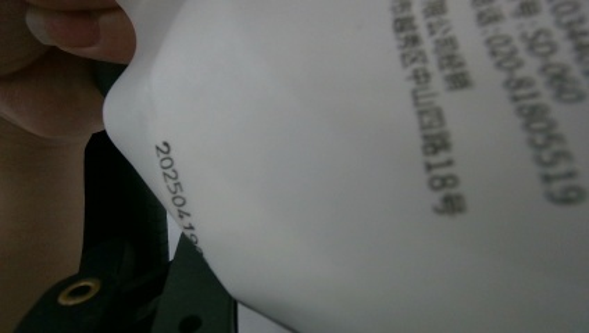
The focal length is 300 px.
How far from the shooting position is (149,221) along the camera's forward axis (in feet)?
1.14
